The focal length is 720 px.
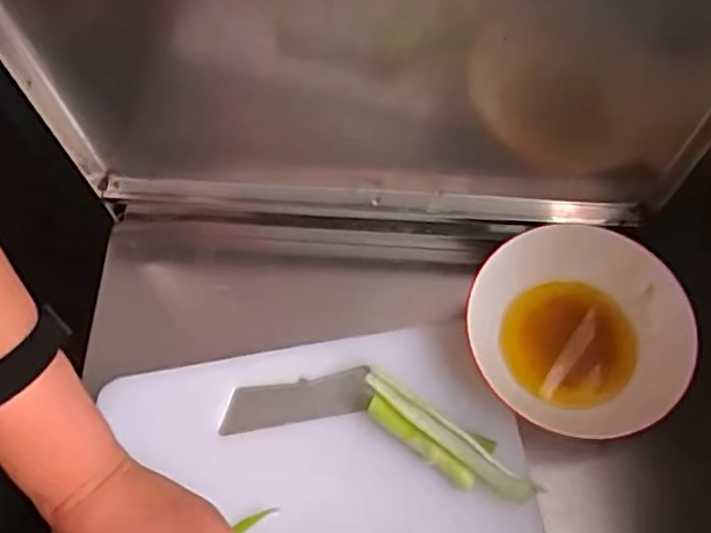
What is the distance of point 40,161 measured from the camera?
47.8 cm

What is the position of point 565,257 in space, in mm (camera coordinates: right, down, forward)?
(157, -7, 534)

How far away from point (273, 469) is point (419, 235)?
0.208 meters

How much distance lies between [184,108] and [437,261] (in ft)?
1.148

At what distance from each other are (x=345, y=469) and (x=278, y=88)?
0.384 meters

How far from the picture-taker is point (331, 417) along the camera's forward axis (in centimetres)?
52.2

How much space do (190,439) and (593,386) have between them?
293 millimetres

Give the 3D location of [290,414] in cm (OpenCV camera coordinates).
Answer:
(-4.7, 10.8, 52.5)

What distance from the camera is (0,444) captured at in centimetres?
39.2

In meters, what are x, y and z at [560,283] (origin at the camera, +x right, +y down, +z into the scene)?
(0.154, 0.013, 0.537)

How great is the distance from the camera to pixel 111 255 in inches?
23.88

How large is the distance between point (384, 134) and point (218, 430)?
1.118ft

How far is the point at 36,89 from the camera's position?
16.89 inches

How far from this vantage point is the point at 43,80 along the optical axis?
0.431 meters

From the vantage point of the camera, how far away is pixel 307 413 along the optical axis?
526mm

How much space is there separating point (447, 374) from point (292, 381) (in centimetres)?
11.5

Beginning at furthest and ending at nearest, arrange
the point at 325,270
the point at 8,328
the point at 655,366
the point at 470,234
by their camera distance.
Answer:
the point at 325,270
the point at 470,234
the point at 655,366
the point at 8,328

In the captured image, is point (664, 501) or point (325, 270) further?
point (325, 270)

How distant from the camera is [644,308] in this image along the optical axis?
20.59 inches

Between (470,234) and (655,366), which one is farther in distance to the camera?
(470,234)

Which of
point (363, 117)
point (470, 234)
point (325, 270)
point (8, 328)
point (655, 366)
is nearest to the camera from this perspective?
point (8, 328)

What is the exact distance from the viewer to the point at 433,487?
508mm

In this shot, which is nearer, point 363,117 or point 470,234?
point 470,234
